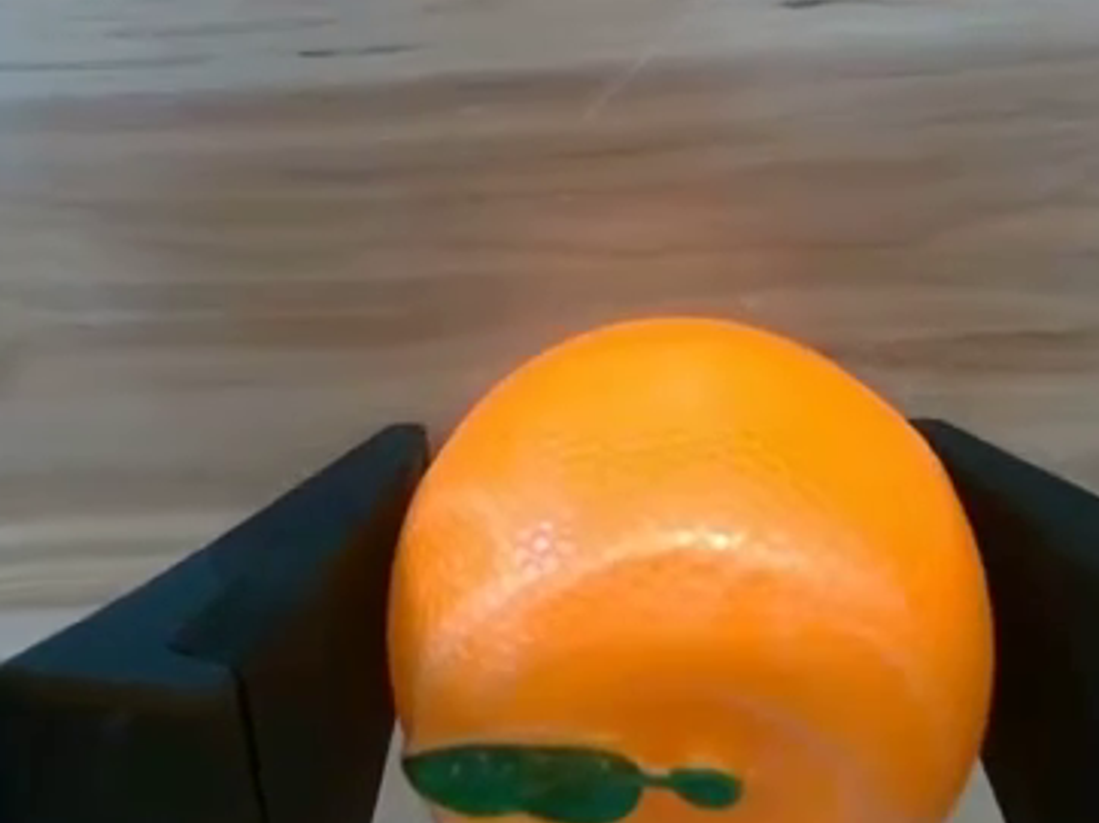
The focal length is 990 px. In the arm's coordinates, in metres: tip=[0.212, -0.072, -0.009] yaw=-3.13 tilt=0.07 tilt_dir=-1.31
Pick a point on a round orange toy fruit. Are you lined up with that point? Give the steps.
Round orange toy fruit: at (690, 575)
Where the gripper would land: (678, 468)
Error right in the picture ≈ -0.002 m
Error up in the picture ≈ 0.010 m, after correcting for the viewing angle (in raw pixels, the point is below the landing spot)
Picture right, in the arm's axes = (cos(yaw), sin(yaw)) = (cos(-3.13), sin(-3.13)) = (-1.000, -0.012)
Picture up, in the arm's axes = (-sin(yaw), cos(yaw)) = (0.012, -1.000)
Move = error right × picture right + error up × picture up = -0.002 × (-1.000, -0.012) + 0.010 × (0.012, -1.000) = (0.002, -0.010) m
Goal = tip + move = (0.212, -0.072) + (0.002, -0.010) = (0.214, -0.082) m
Distance to move = √(0.002² + (-0.010)²) = 0.010 m
Lined up (within 0.02 m)? 0.010 < 0.02, so yes
